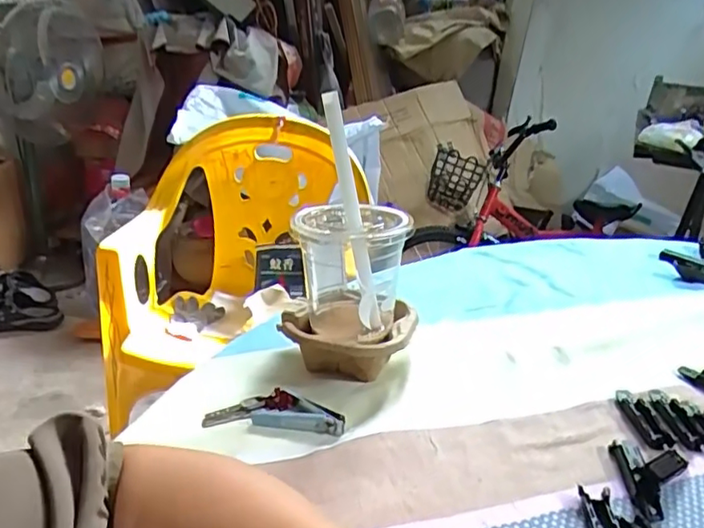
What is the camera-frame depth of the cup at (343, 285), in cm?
48.9
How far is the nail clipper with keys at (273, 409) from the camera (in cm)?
42.2
